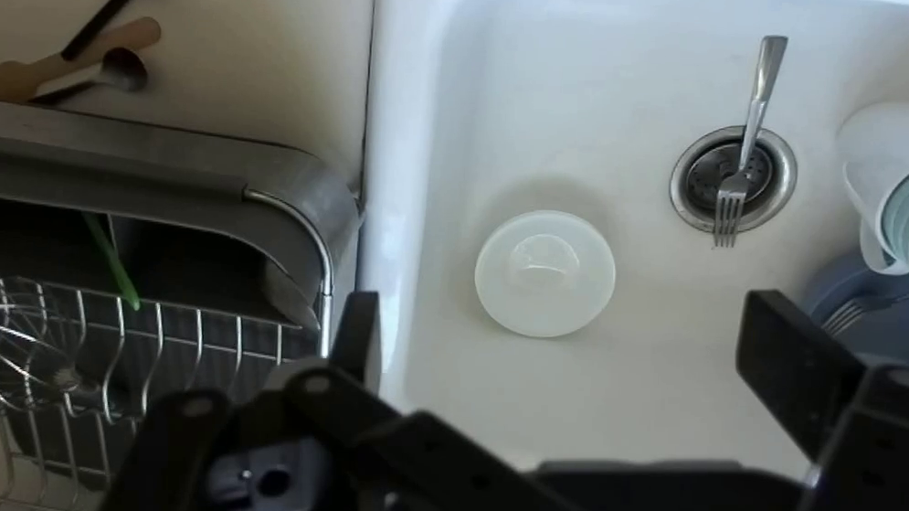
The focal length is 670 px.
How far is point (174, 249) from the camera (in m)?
0.44
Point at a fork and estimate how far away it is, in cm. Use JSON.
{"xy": [734, 186], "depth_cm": 64.3}
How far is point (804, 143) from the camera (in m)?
0.61
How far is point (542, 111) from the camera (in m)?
0.61
